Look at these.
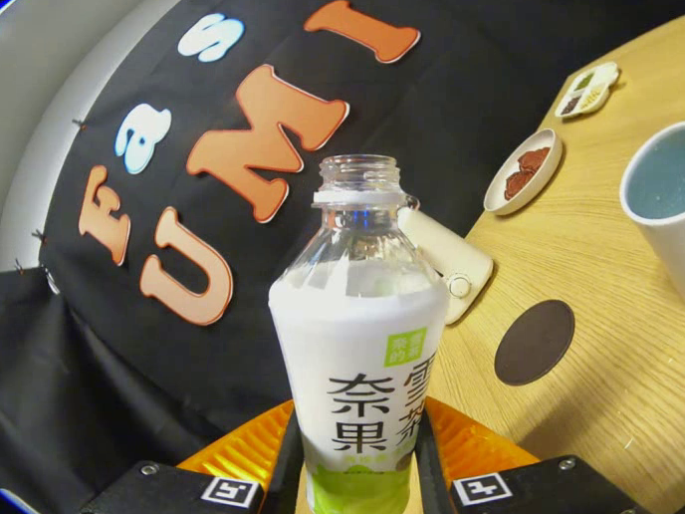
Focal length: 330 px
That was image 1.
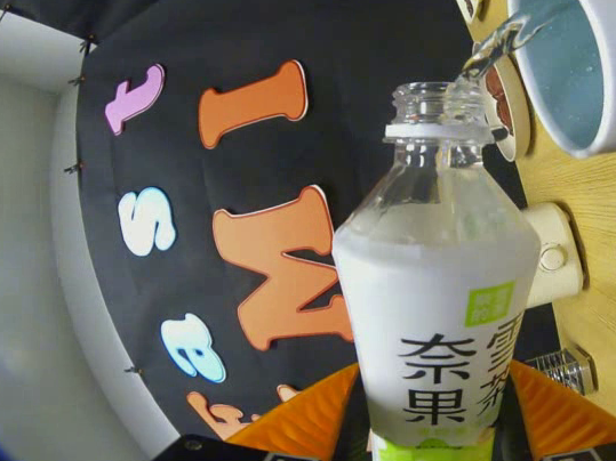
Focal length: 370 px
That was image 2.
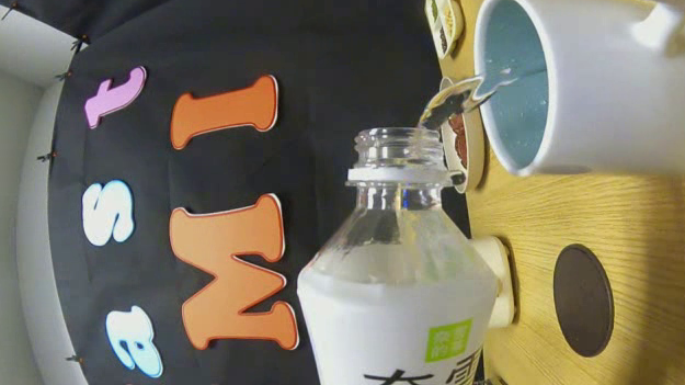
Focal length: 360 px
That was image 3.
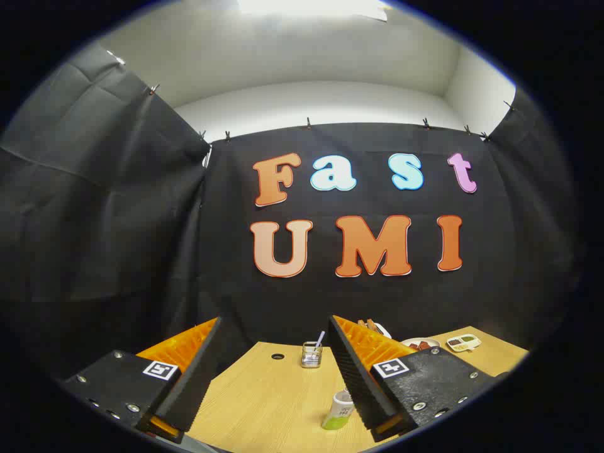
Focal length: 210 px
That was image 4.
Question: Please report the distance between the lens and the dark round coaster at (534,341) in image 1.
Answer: 225 mm

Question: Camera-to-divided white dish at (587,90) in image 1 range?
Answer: 401 mm

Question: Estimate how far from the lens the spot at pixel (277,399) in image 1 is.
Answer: 800 mm

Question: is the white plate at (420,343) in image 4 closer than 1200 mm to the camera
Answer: Yep

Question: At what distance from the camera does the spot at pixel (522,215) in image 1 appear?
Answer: 438 mm

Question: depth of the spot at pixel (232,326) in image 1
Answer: 784 mm

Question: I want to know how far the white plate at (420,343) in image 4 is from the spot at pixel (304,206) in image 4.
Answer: 909 mm

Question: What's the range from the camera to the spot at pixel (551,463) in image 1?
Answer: 61 mm

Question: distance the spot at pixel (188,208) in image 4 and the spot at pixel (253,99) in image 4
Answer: 1604 mm

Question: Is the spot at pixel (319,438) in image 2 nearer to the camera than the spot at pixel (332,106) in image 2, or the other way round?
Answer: The spot at pixel (319,438) in image 2

